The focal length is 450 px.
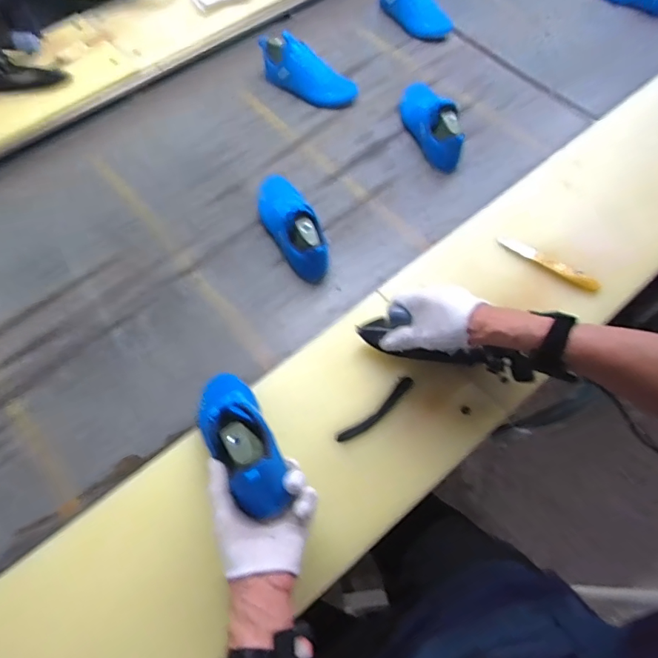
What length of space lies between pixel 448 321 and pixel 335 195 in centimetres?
45.8

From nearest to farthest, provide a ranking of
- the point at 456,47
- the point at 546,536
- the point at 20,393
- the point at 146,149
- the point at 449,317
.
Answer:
the point at 449,317 → the point at 20,393 → the point at 146,149 → the point at 456,47 → the point at 546,536

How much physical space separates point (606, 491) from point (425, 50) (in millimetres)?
1353

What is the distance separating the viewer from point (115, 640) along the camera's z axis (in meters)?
0.57

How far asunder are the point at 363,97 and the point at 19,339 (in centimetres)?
83.5

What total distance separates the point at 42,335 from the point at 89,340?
8.4 cm

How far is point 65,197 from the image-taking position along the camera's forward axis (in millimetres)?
900

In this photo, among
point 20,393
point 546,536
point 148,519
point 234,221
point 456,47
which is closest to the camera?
point 148,519

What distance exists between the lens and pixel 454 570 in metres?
0.60

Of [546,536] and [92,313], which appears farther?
[546,536]

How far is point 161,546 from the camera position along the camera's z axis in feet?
2.06

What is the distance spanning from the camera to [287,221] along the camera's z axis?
2.502 ft

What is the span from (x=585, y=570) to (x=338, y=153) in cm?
132.0

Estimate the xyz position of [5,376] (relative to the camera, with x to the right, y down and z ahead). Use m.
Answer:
(-0.529, 0.078, 0.736)

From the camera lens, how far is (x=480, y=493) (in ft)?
4.30

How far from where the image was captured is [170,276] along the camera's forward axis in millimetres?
820

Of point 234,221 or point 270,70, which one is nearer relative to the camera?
point 234,221

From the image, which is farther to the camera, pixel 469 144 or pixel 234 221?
pixel 469 144

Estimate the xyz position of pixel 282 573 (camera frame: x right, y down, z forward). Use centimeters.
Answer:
(-4.6, 24.3, 44.4)

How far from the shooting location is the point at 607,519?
1.31 metres

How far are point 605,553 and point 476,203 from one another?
1.10 m

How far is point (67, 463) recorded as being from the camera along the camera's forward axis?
26.08 inches

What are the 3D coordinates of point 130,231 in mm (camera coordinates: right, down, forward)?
(-381, -187, 865)
